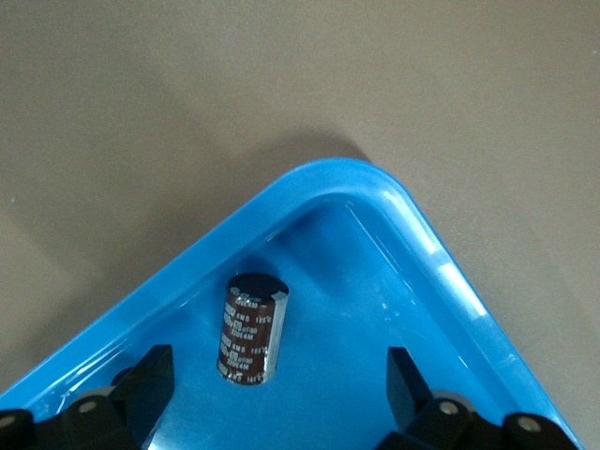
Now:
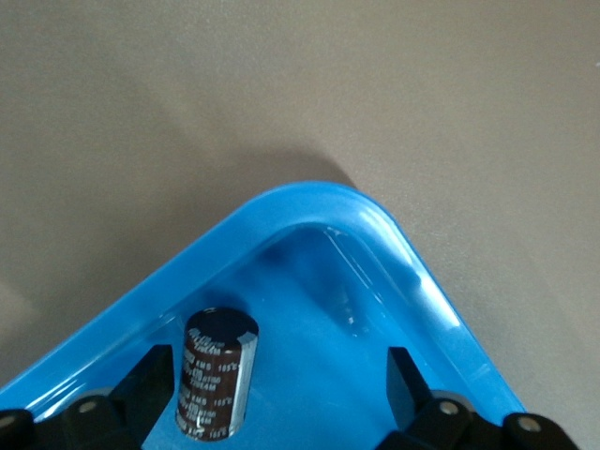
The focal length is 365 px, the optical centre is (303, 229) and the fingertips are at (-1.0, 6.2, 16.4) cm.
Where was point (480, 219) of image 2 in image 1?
[486, 195]
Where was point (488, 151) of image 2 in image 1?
[494, 133]
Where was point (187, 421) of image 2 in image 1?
[227, 367]
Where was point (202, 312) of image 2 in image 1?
[239, 275]
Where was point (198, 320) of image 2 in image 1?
[237, 280]
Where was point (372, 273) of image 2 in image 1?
[388, 241]
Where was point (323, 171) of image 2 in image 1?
[345, 150]
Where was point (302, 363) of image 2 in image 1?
[326, 324]
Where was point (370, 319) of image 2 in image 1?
[387, 284]
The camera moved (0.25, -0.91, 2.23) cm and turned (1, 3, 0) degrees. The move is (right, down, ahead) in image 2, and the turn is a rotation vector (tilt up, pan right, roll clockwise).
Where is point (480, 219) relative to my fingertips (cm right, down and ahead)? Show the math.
In image 1: (486, 195)
Lens distortion: small
Corrected for the turn = (486, 195) rotated by (-1, -3, 0) degrees = (462, 202)
Parallax in x = 462 - 480 = -18 px
Pixels from centre = 462 - 303 = 159 px
Depth = (focal length * move right - pixels from centre * move ahead) / parallax = (365 * 0.25 - 159 * 2.23) / (-18) = (91.25 - 354.57) / (-18) = -263.32 / (-18) = 14.6 cm
Right of the camera = (x - centre x) * depth / focal length = (480 - 303) * 14.6 / 365 = 7.1 cm
Down from the camera = (y - centre y) * depth / focal length = (219 - 229) * 14.6 / 365 = -0.4 cm
Offset = (right, down, depth) - fingertips = (7.1, -0.4, 14.6) - (-1.0, 6.2, 16.4) = (8.1, -6.6, -1.8) cm
Would closing now pinch that exact spot? no
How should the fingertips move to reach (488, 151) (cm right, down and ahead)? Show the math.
In image 1: (494, 133)
Lens distortion: small
Corrected for the turn = (494, 133) rotated by (-1, -3, 0) degrees = (470, 142)
Parallax in x = 470 - 488 = -18 px
Pixels from centre = 470 - 303 = 167 px
Depth = (focal length * move right - pixels from centre * move ahead) / parallax = (365 * 0.25 - 167 * 2.23) / (-18) = (91.25 - 372.41) / (-18) = -281.16 / (-18) = 15.6 cm
Right of the camera = (x - centre x) * depth / focal length = (488 - 303) * 15.6 / 365 = 7.9 cm
Down from the camera = (y - centre y) * depth / focal length = (151 - 229) * 15.6 / 365 = -3.3 cm
Offset = (right, down, depth) - fingertips = (7.9, -3.3, 15.6) - (-1.0, 6.2, 16.4) = (8.9, -9.5, -0.8) cm
Would closing now pinch that exact spot? no
